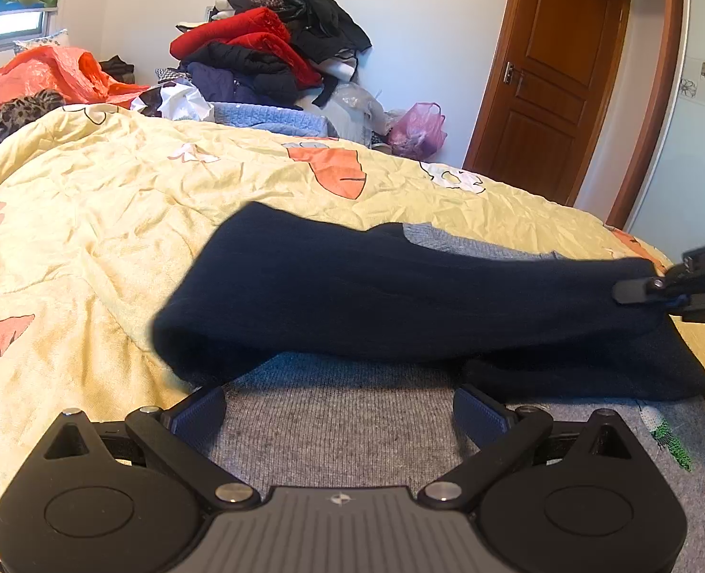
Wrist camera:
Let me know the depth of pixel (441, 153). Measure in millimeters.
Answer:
2129 millimeters
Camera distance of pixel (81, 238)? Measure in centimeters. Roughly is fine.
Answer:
20 centimeters
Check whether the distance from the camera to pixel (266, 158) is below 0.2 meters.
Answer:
Nope
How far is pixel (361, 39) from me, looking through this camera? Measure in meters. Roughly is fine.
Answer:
1.69 meters
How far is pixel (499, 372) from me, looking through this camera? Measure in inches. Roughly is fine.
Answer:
7 inches
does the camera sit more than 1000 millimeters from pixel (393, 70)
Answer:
Yep
